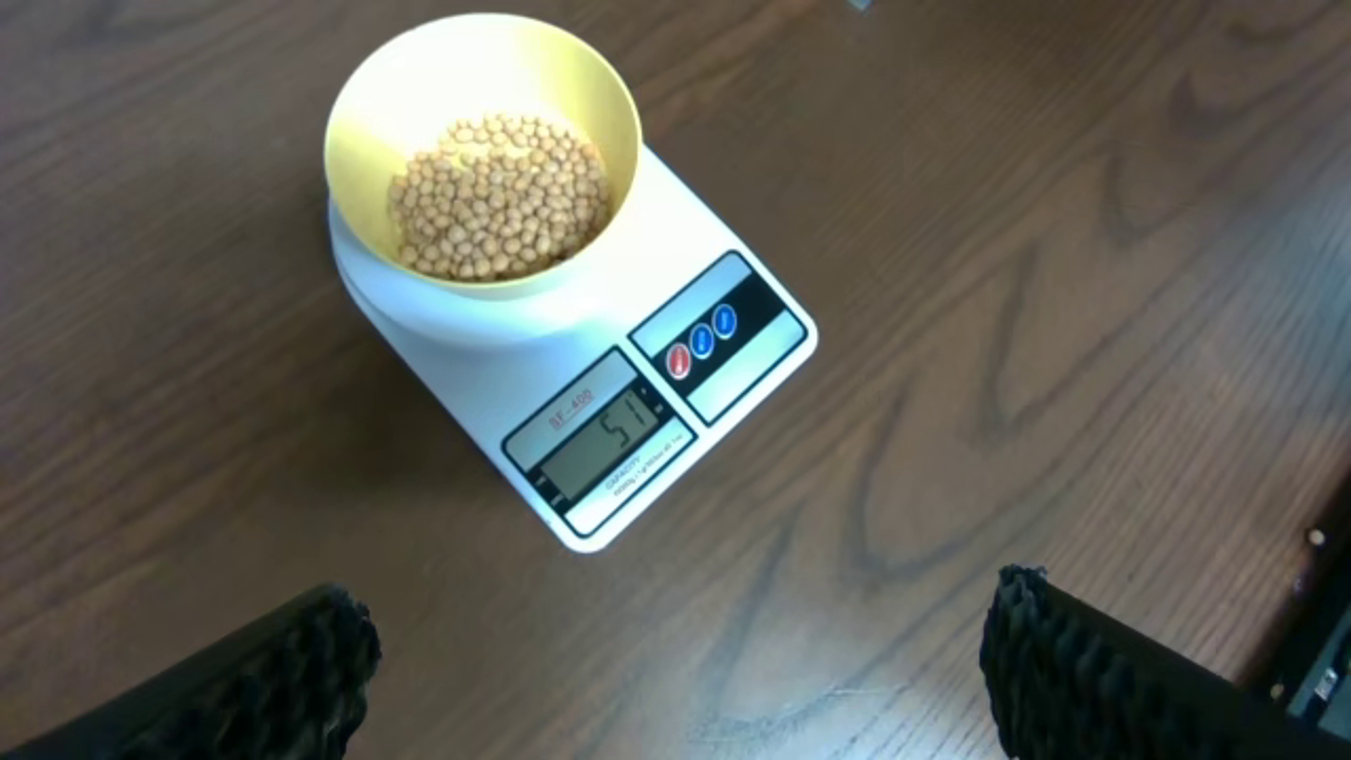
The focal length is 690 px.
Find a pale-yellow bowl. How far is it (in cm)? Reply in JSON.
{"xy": [476, 64], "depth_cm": 28.9}
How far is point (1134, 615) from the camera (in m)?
0.31
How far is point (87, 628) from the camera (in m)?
0.28
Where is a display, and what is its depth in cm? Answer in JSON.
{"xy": [617, 429], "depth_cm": 30.2}
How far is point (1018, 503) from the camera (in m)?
0.33
